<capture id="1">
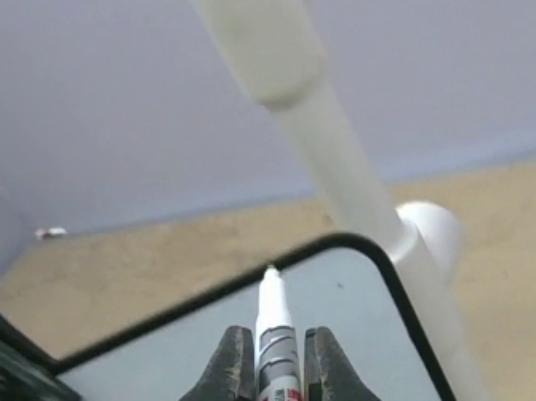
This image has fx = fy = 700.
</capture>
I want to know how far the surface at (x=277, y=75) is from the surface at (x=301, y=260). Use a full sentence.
The distance from the surface at (x=277, y=75) to the surface at (x=301, y=260) is 67 mm.

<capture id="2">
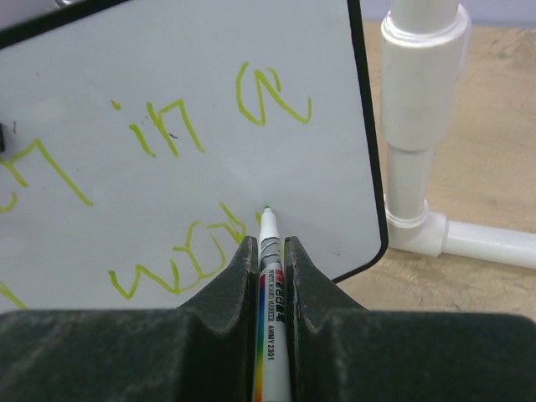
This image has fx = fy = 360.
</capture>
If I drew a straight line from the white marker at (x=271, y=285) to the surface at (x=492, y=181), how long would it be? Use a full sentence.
distance from the white marker at (x=271, y=285) to the surface at (x=492, y=181) is roughly 276 mm

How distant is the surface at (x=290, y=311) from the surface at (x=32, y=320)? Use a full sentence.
Between the surface at (x=32, y=320) and the surface at (x=290, y=311), the distance is 78 mm.

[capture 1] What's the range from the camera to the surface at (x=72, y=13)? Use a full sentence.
The surface at (x=72, y=13) lies at roughly 744 mm from the camera.

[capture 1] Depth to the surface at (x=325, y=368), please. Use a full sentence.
The photo places the surface at (x=325, y=368) at a depth of 124 mm.

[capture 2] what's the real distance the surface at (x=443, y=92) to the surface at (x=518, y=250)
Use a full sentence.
The segment joining the surface at (x=443, y=92) and the surface at (x=518, y=250) has a length of 153 mm.

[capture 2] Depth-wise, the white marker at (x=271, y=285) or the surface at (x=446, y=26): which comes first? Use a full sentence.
Looking at the white marker at (x=271, y=285) and the surface at (x=446, y=26), the camera sits closer to the white marker at (x=271, y=285).

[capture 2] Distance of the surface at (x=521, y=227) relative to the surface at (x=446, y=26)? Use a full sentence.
In the real scene, the surface at (x=446, y=26) and the surface at (x=521, y=227) are separated by 211 mm, point to point.

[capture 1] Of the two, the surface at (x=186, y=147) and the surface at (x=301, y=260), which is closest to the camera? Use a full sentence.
Between the surface at (x=186, y=147) and the surface at (x=301, y=260), the one that comes first in depth is the surface at (x=301, y=260).

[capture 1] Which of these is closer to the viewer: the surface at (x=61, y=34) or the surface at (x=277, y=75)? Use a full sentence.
Between the surface at (x=61, y=34) and the surface at (x=277, y=75), the one more in the foreground is the surface at (x=277, y=75).

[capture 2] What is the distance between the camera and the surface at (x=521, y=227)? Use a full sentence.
The scene depth at the surface at (x=521, y=227) is 279 mm.

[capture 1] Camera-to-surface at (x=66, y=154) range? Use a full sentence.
From the look of it, the surface at (x=66, y=154) is 881 mm from the camera.

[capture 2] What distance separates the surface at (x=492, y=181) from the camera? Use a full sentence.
From the look of it, the surface at (x=492, y=181) is 307 mm from the camera.

